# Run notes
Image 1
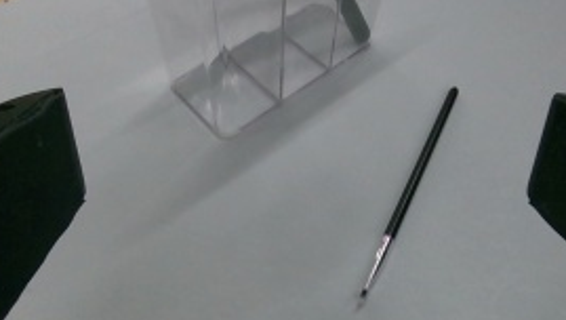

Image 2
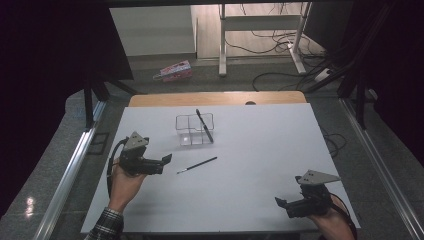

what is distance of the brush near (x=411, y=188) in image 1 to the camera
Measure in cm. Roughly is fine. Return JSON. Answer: {"answer_cm": 24}
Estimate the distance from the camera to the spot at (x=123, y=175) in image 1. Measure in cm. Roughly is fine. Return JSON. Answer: {"answer_cm": 25}
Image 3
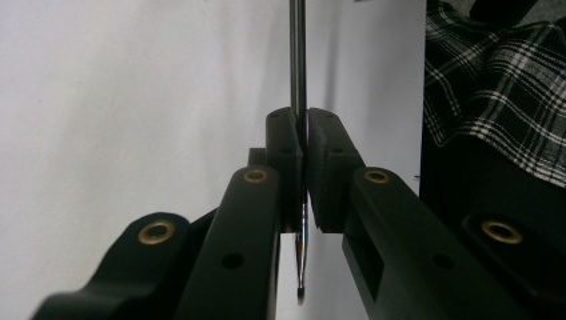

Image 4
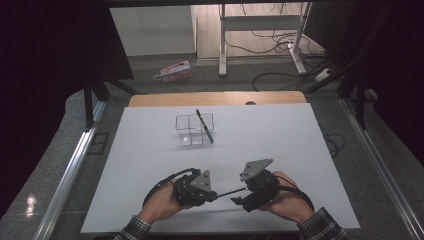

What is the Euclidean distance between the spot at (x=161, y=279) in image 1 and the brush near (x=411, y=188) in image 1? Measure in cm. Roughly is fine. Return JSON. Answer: {"answer_cm": 13}
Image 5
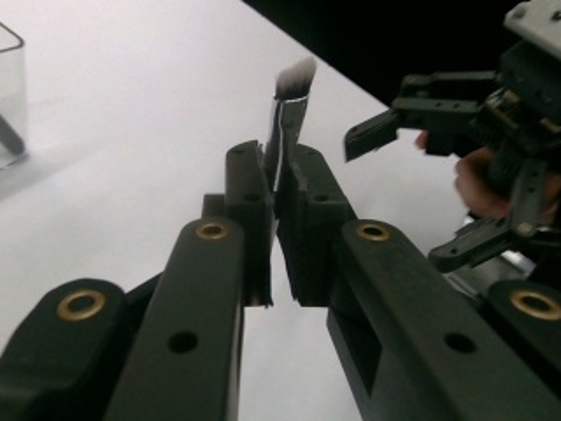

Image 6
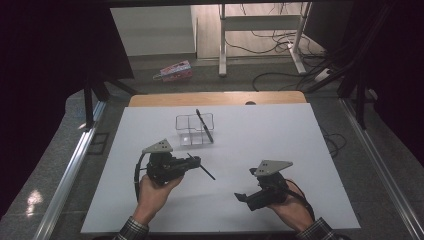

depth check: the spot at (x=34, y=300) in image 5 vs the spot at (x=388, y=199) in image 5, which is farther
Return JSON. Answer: {"answer": "spot at (x=388, y=199) in image 5"}
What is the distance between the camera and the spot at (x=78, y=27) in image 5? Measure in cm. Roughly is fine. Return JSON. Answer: {"answer_cm": 36}
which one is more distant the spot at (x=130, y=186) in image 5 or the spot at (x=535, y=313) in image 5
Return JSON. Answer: {"answer": "spot at (x=130, y=186) in image 5"}
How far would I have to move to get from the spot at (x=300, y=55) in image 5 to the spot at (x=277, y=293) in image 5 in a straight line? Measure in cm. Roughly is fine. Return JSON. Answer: {"answer_cm": 37}
